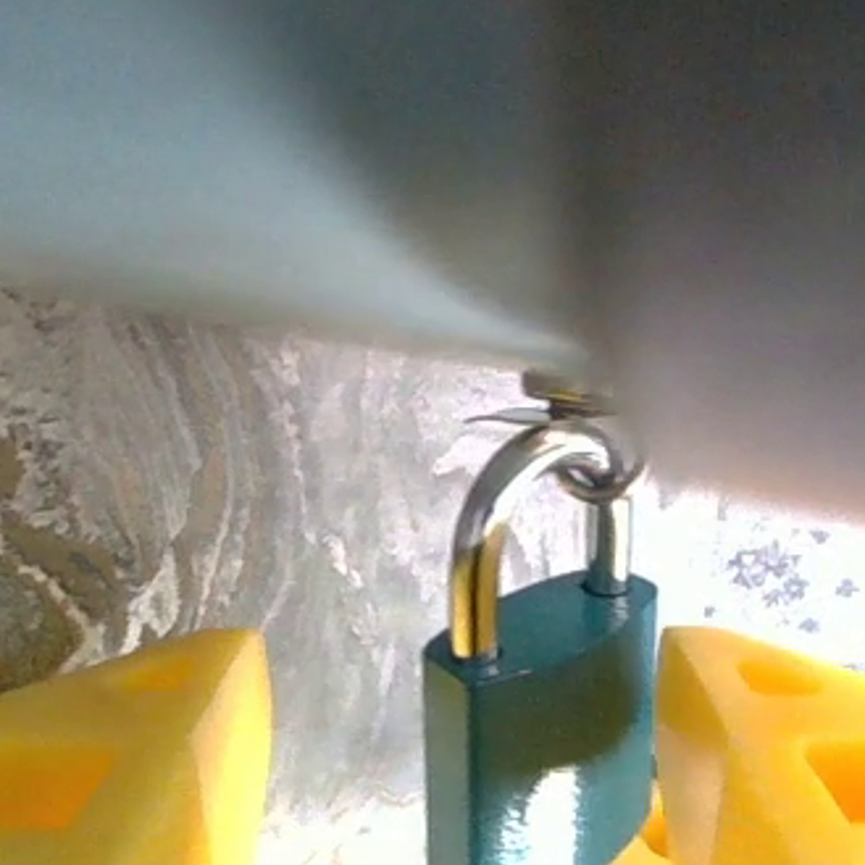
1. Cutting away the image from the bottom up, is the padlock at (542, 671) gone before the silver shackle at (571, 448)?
yes
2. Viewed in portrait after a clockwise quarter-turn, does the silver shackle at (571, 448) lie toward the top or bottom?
bottom
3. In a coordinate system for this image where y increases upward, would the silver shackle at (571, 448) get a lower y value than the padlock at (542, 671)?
no
